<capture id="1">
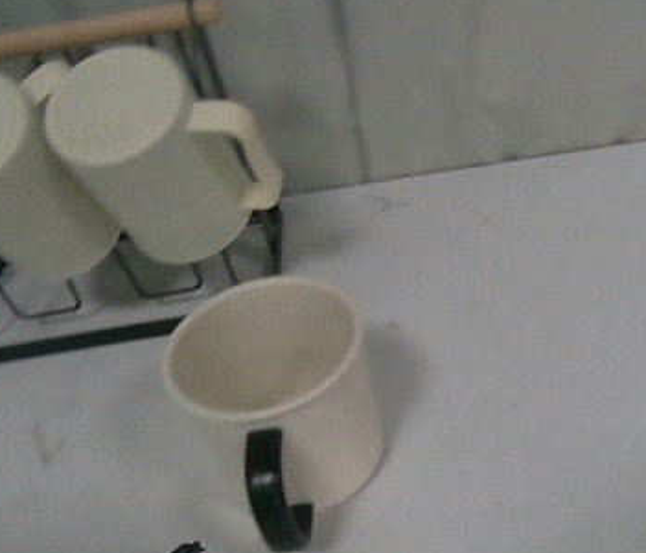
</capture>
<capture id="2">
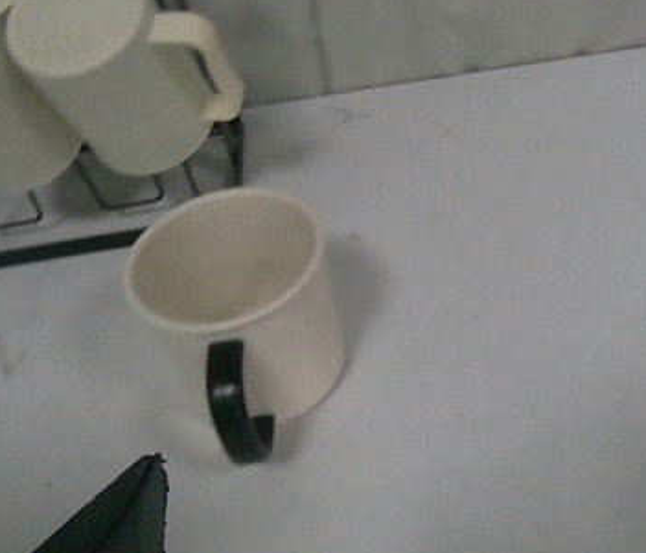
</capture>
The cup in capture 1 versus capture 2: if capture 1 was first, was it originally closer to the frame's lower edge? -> yes
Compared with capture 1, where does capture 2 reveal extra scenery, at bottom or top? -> bottom
